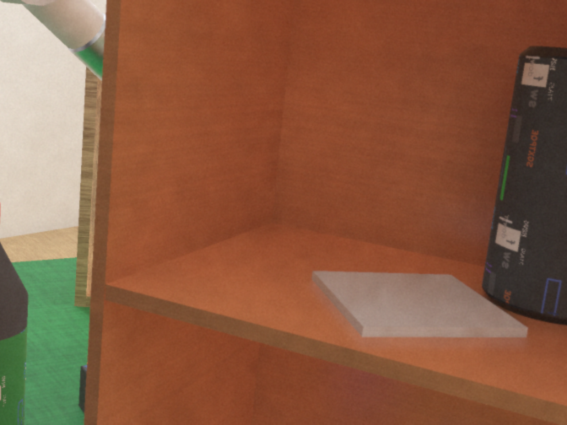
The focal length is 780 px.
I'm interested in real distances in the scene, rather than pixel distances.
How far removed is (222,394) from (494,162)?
8.32 inches

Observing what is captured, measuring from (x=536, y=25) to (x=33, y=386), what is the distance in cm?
52.3

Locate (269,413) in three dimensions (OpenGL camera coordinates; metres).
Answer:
(-0.009, -0.133, -0.515)

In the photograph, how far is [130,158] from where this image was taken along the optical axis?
0.343 m

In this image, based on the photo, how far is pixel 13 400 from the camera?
0.509 m

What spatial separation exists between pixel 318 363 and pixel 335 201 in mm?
106

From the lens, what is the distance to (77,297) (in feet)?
2.960

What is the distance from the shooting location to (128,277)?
0.355 meters

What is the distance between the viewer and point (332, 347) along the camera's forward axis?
0.301m

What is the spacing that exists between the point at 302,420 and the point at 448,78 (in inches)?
9.30

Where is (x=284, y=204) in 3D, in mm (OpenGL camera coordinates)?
(1, 5, -488)

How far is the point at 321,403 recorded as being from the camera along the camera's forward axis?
1.633ft

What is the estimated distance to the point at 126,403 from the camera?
0.376m

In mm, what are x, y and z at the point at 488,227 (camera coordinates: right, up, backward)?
(115, -8, -436)

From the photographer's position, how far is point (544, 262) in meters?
0.346

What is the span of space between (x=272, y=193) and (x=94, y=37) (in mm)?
249

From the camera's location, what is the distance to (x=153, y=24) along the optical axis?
1.118 feet
